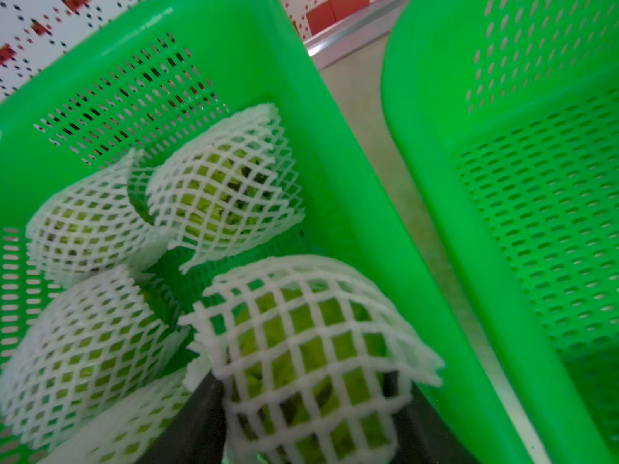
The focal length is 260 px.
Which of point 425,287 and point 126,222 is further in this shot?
point 126,222

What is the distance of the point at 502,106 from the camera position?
0.594 feet

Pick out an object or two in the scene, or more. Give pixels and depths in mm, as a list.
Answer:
- sleeved custard apple (313,346): 70 mm

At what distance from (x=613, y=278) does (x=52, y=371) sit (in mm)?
319

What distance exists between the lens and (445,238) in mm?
94

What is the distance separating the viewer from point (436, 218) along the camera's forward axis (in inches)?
3.76

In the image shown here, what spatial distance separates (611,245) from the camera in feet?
0.509

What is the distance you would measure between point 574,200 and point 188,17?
271 millimetres

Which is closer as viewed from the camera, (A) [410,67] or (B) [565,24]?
(A) [410,67]

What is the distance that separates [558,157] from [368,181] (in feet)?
0.525

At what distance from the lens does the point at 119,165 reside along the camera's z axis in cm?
18.4

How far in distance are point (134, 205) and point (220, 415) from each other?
15.6 centimetres

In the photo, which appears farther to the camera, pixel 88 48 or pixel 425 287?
pixel 88 48

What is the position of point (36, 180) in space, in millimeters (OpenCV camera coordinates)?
(-223, -40, 209)

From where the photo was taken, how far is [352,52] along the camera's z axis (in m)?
0.248

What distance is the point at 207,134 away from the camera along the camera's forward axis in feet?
0.538

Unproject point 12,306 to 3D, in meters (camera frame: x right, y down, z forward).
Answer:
(-0.205, 0.048, 0.176)

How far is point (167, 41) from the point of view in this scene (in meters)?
0.180
